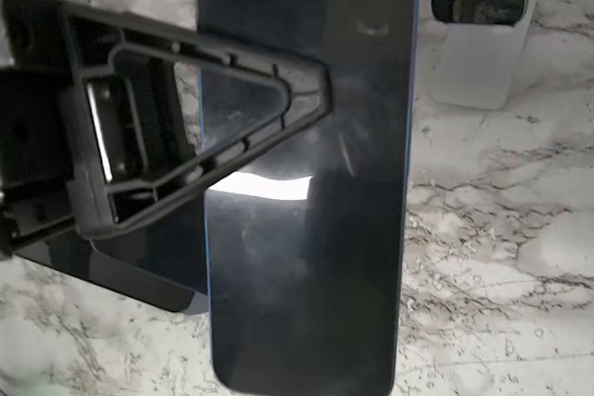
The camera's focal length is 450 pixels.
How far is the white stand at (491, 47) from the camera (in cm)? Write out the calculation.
Real size: about 6.6 cm
Edges: (446, 36), (521, 55)
Size in pixels = sqrt((521 - 446)^2 + (55 - 36)^2) = 77 px
Distance = focal length * real size / size in pixels = 450 * 6.6 / 77 = 38.6 cm
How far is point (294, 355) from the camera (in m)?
0.166
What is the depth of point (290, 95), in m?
0.143
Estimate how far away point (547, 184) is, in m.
0.339
